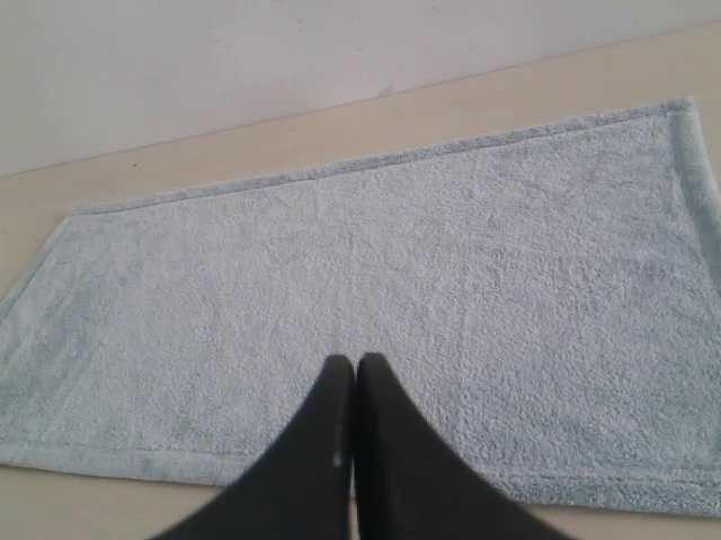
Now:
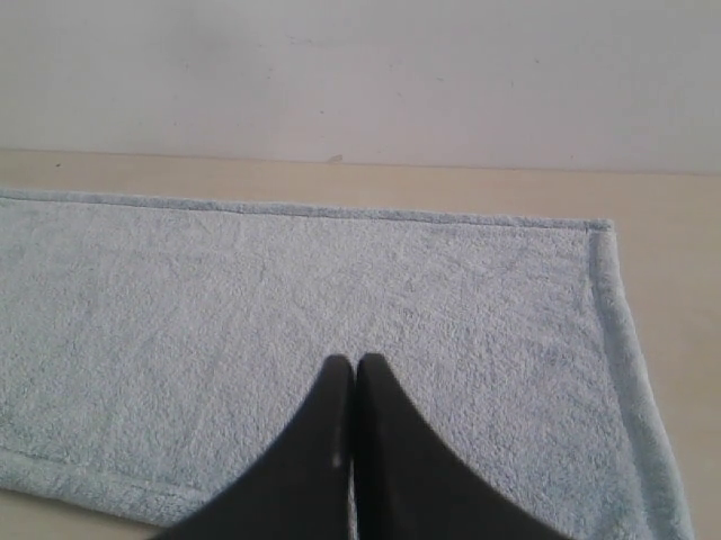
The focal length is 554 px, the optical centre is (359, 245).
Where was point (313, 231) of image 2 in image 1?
[385, 183]
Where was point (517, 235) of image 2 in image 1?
[592, 138]
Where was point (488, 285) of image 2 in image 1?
[572, 205]
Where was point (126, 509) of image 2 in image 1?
hidden
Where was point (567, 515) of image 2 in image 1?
[688, 431]
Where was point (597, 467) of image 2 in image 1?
[711, 379]
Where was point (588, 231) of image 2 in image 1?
[667, 114]
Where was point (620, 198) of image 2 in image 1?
[696, 64]
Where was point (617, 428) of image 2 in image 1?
out of view
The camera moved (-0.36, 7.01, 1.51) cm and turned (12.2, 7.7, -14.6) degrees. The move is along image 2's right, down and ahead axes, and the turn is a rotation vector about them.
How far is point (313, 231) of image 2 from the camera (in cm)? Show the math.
Match in image 1: (385, 183)
Lens distortion: small
Without the rotation = (385, 183) rotated by (-12.2, -7.7, 14.6) degrees = (311, 299)
Disparity in y = 299 - 231 = 68 px
Pixels from centre = 299 - 245 = 54 px
Depth = (focal length · move down - pixels from centre · move ahead) / disparity = (554 · 7.01 - 54 · 1.51) / 68 = (3883.54 - 81.54) / 68 = 3802 / 68 = 55.9 cm
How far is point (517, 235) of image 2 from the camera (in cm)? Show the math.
Match in image 1: (592, 138)
Lens distortion: small
Without the rotation = (592, 138) rotated by (-12.2, -7.7, 14.6) degrees = (511, 308)
Disparity in y = 308 - 235 = 73 px
Pixels from centre = 308 - 245 = 63 px
Depth = (focal length · move down - pixels from centre · move ahead) / disparity = (554 · 7.01 - 63 · 1.51) / 73 = (3883.54 - 95.13) / 73 = 3788.41 / 73 = 51.9 cm
